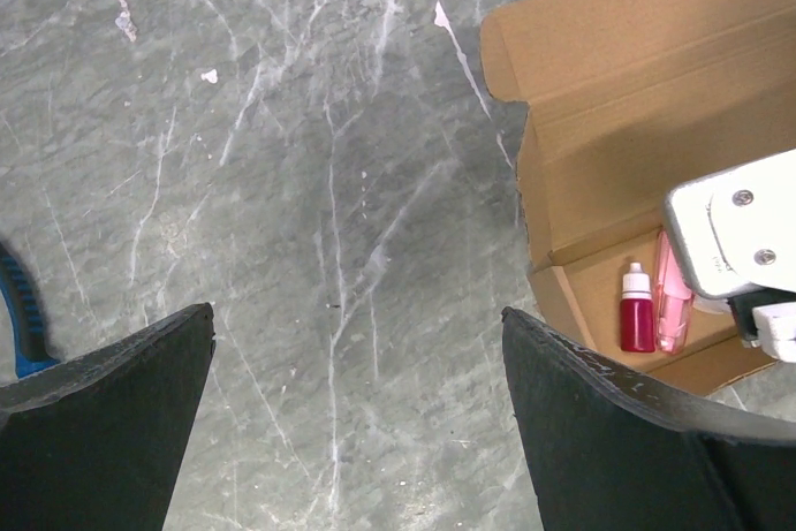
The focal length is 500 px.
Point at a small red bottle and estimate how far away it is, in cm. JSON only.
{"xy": [637, 317], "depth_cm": 32.1}
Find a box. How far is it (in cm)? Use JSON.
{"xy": [681, 76], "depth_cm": 26.9}
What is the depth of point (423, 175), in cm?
35.4
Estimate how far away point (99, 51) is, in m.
0.37
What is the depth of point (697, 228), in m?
0.16
